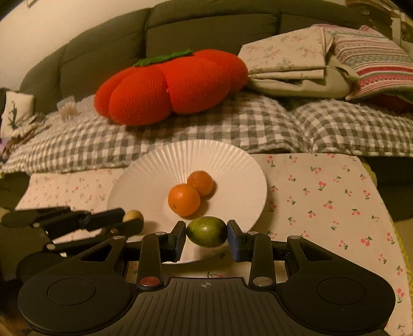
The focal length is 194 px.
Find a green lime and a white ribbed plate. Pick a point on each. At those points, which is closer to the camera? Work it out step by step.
Green lime: at (206, 231), depth ≈ 13.0 cm
White ribbed plate: at (160, 176), depth ≈ 29.7 cm
Comparison: 13.0 < 29.7
Closer: green lime
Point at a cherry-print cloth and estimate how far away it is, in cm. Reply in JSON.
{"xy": [323, 201], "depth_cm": 23.3}
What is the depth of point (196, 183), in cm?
25.3
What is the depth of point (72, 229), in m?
0.157
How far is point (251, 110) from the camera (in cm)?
36.6
